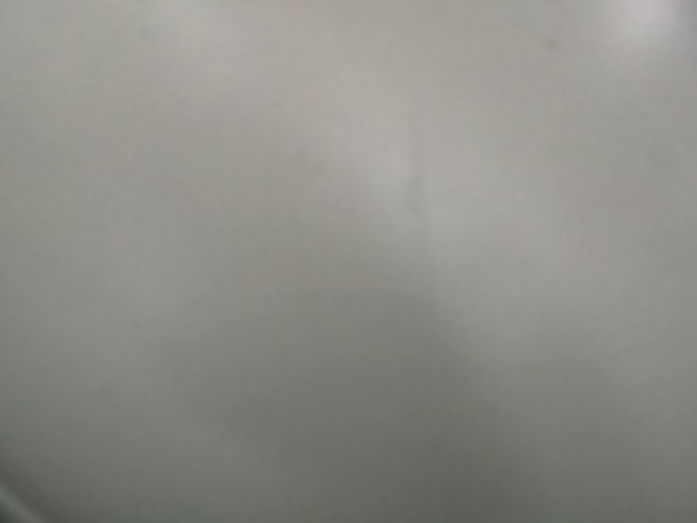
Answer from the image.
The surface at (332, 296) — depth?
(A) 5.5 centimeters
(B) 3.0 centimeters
A
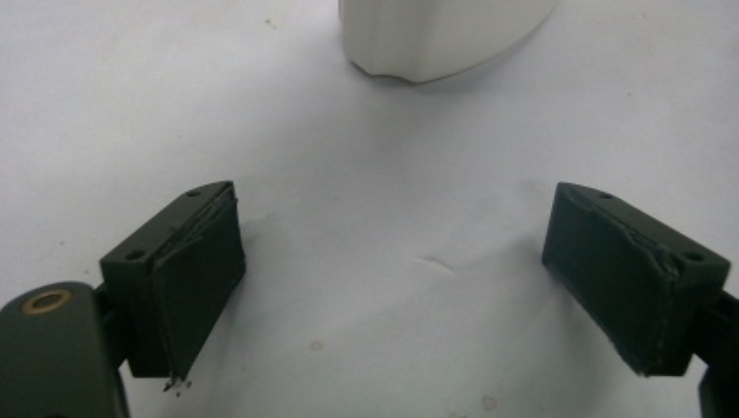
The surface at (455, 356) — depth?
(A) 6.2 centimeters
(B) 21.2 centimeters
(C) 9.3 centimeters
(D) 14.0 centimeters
C
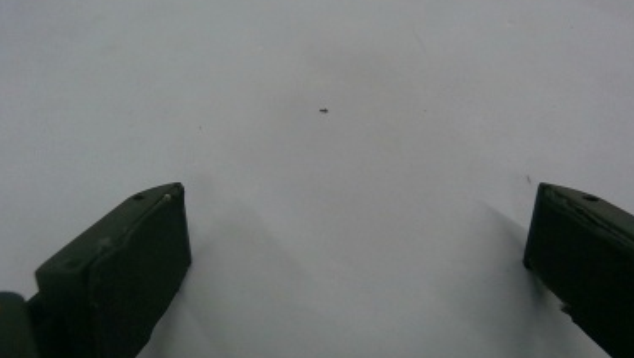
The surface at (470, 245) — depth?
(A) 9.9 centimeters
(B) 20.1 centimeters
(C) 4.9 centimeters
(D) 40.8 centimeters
A
